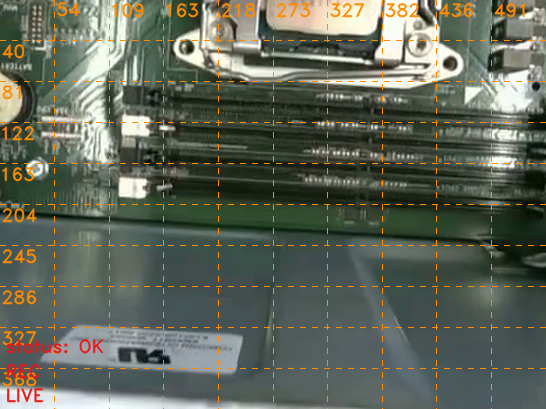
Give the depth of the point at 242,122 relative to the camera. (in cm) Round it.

roughly 20 centimeters

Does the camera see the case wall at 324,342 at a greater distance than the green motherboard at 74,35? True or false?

false

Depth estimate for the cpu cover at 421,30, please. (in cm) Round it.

roughly 19 centimeters

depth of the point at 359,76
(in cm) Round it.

roughly 19 centimeters

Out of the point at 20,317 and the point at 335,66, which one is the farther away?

the point at 335,66

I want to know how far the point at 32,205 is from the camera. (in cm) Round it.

roughly 21 centimeters

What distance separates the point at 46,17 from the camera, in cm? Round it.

roughly 20 centimeters

